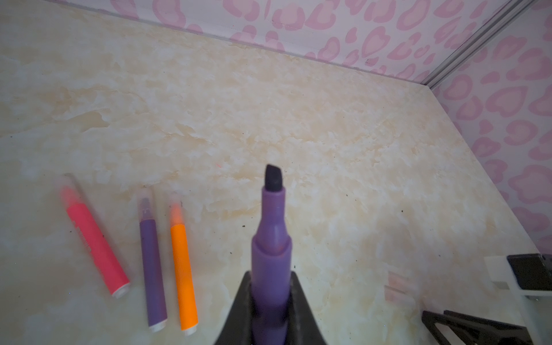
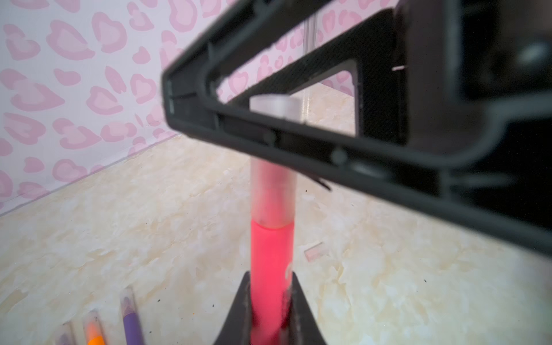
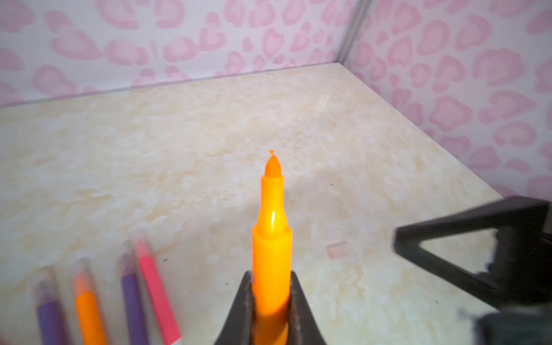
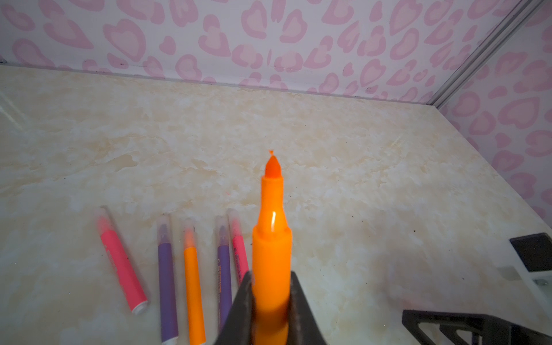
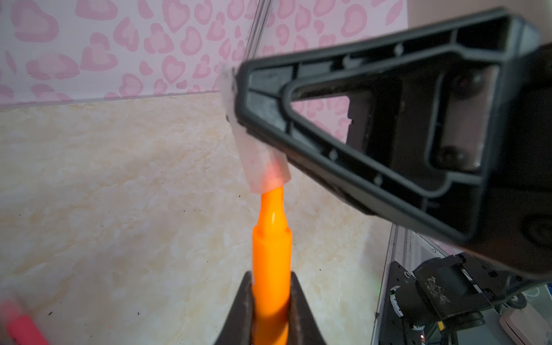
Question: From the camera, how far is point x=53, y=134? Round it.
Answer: 0.35 meters

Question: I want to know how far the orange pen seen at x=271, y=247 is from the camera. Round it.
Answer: 0.07 meters

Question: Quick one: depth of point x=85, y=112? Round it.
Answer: 0.41 meters

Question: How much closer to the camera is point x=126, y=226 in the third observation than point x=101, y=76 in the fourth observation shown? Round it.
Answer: 0.14 meters

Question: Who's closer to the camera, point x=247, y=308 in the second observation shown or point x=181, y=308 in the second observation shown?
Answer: Point x=247, y=308 in the second observation shown

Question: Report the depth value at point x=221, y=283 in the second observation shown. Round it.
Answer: 0.29 meters

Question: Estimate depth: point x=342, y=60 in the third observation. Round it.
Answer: 0.70 meters

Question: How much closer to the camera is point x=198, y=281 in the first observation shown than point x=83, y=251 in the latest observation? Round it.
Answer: 0.05 meters

